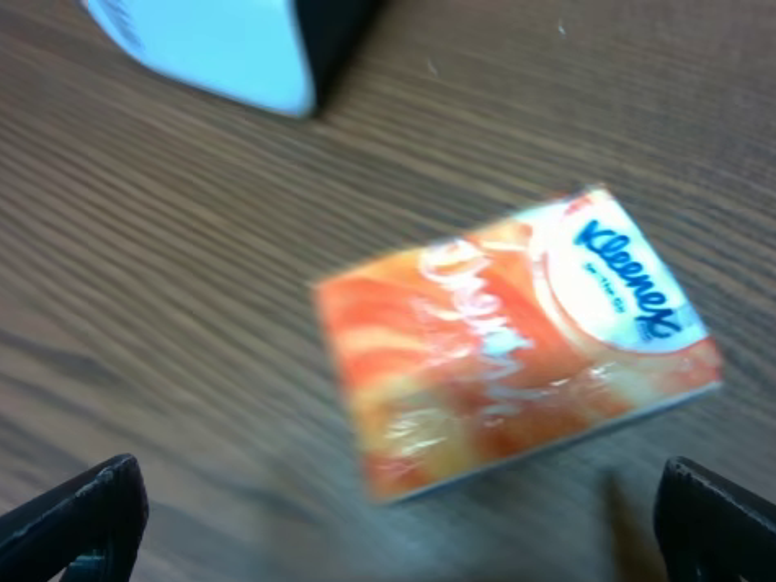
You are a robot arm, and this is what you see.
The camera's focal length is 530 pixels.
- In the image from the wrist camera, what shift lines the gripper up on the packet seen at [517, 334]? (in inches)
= 1.0 to the right and 0.7 up
